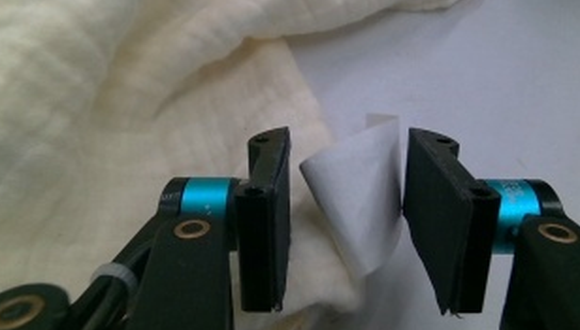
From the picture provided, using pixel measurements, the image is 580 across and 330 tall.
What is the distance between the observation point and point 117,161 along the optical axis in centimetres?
12.5

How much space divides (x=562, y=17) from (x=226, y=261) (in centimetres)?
19.1

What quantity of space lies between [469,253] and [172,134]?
0.302 ft

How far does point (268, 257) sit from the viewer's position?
0.074 meters

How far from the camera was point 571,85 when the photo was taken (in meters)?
0.157

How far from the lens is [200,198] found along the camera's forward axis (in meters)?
0.079

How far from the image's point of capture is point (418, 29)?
0.164m

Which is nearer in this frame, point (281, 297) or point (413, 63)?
point (281, 297)

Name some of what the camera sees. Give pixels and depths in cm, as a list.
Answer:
- white tag (360, 195): 9.3 cm

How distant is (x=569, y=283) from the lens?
0.056 m

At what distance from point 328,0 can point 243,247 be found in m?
0.109

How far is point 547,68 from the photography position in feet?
0.524

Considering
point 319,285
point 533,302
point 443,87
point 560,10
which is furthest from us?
point 560,10

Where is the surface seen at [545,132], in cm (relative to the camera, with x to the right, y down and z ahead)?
(9.4, -1.2, 14.5)

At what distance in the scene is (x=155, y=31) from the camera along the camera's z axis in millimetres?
136

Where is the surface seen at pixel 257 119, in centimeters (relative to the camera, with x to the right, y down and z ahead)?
(-1.0, -1.4, 12.8)

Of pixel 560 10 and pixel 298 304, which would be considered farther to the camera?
pixel 560 10

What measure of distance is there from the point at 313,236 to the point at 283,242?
21 millimetres
